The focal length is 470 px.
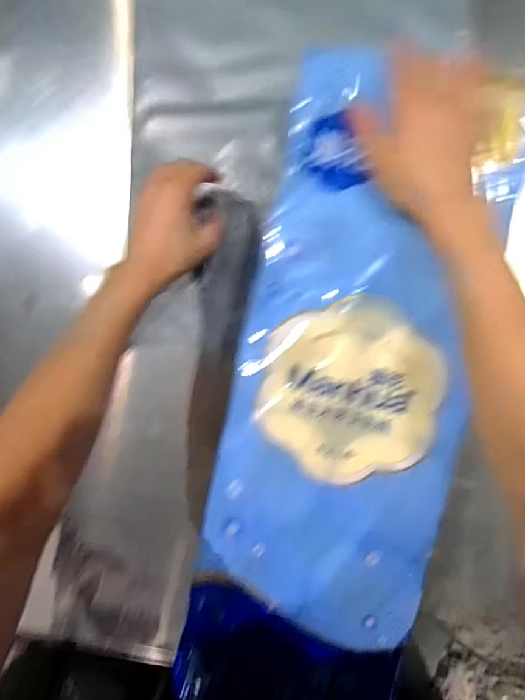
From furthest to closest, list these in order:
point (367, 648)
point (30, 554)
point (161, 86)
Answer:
point (161, 86) > point (367, 648) > point (30, 554)

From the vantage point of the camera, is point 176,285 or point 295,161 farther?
point 176,285

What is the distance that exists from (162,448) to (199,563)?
0.16m

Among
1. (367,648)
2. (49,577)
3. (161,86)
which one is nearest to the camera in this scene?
(367,648)

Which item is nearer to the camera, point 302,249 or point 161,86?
point 302,249

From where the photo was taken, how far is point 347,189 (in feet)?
1.30

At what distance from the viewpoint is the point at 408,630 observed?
1.336 feet

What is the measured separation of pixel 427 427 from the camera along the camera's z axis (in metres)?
0.40

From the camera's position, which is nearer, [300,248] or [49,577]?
[300,248]

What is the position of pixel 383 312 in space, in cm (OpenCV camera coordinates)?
(10.4, -3.1, 40.2)

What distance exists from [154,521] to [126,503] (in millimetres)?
40

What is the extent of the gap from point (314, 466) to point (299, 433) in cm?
3.3

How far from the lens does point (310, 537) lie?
16.55 inches

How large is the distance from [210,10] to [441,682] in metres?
0.79

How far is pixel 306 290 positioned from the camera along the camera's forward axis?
412mm

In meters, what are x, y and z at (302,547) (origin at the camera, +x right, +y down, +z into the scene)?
(0.037, 0.181, 0.422)

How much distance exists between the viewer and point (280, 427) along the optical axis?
1.379 feet

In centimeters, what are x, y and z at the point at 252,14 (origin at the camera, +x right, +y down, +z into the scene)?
(-0.9, -35.7, 52.8)

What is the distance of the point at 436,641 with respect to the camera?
50.9cm

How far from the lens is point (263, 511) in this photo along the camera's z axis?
429mm

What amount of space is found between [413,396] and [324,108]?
0.25 metres

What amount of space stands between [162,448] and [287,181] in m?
0.33

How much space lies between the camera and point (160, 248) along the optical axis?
41.3 centimetres
